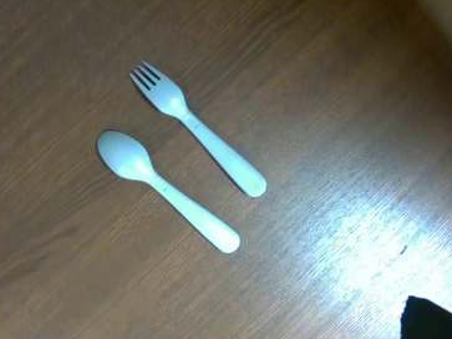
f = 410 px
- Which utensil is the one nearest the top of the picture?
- It is a fork.
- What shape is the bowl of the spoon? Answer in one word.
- Oval
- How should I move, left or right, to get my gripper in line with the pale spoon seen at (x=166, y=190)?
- left
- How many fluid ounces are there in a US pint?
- There are 16 US fluid ounces in a US pint.
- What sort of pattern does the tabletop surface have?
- It has a brown wood-grain pattern with fine darker streaks.
